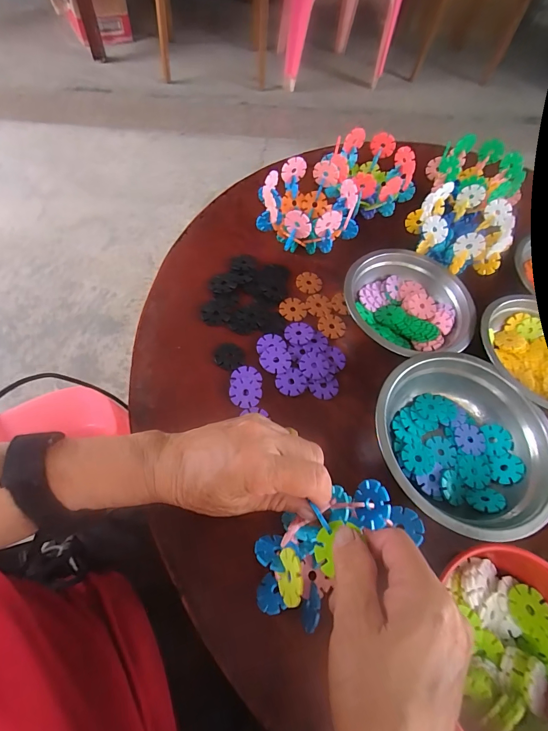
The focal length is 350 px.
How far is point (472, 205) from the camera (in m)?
0.427
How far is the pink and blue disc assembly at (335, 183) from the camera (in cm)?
44.4
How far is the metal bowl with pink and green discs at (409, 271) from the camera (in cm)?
39.7
